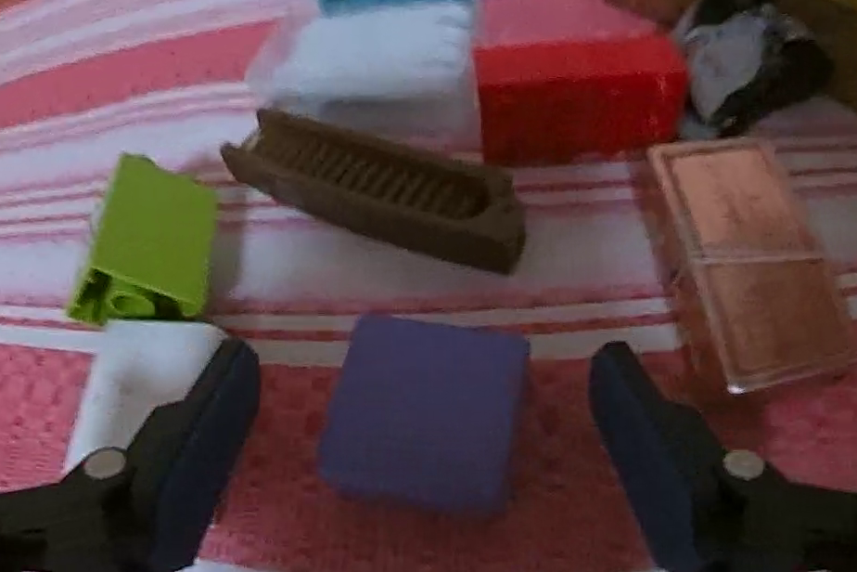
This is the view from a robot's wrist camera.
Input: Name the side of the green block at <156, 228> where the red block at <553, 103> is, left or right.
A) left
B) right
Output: B) right
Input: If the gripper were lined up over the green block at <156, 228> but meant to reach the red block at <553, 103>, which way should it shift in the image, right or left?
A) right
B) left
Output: A) right
